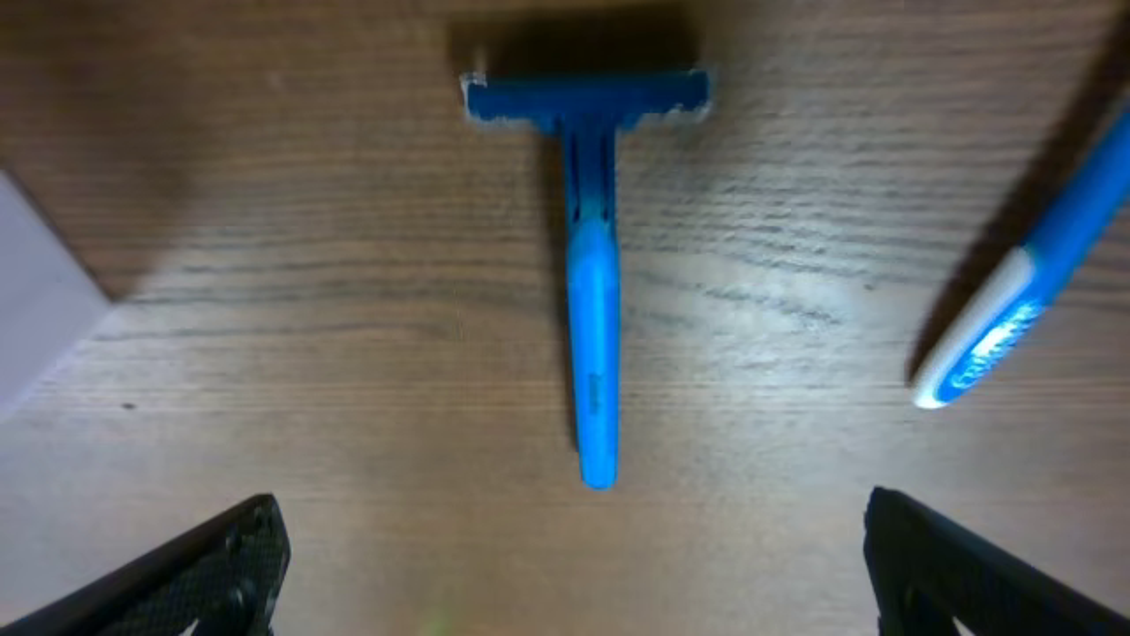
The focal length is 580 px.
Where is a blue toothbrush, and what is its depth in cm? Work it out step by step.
Location: (1030, 276)
Edge pixels: (1014, 248), (1062, 287)
Size in pixels = √((1062 − 1014)² + (287 − 248)²) = 62 px
Physical size ≈ 1.2 cm
Distance = focal length × physical size / size in pixels = 580 × 1.2 / 62 = 11.2 cm
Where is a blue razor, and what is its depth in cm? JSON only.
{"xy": [578, 108], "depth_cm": 9.7}
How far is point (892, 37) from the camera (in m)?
0.098
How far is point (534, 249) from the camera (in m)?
0.128
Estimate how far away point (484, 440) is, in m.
0.169
